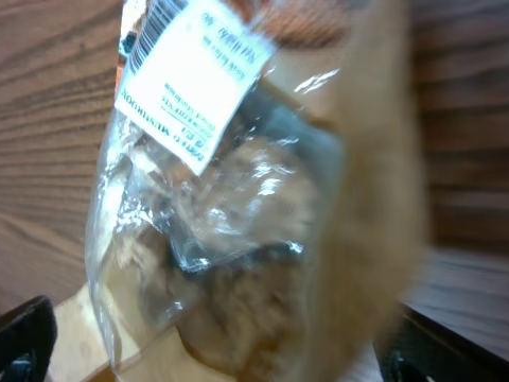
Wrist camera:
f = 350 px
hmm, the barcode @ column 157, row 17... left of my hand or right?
left
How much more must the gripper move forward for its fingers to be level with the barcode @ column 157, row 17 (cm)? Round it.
4 centimetres
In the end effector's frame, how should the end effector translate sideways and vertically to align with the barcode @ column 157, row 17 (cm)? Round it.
2 centimetres left / 8 centimetres up
